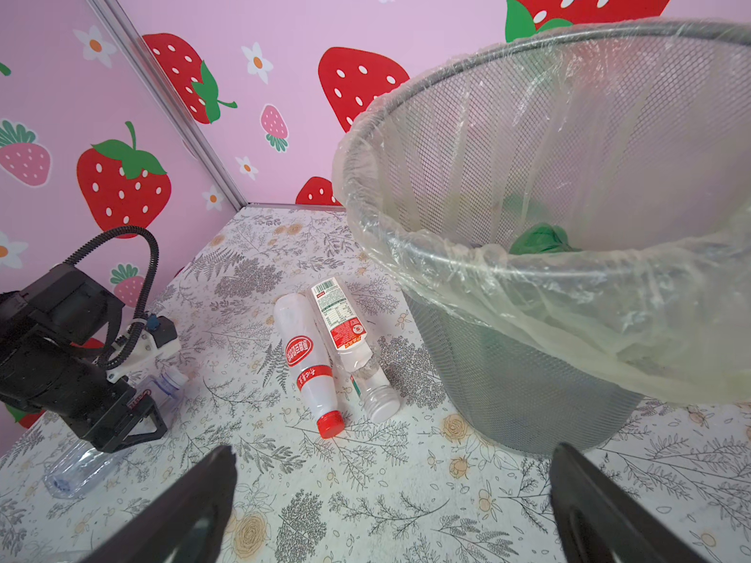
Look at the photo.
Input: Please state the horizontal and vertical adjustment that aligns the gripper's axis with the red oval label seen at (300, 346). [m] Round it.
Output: It's 0.12 m left and 0.18 m down.
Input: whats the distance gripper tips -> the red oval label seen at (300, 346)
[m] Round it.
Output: Close to 0.36 m.
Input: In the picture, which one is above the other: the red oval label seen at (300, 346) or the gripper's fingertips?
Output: In the picture, the red oval label seen at (300, 346) is above the gripper's fingertips.
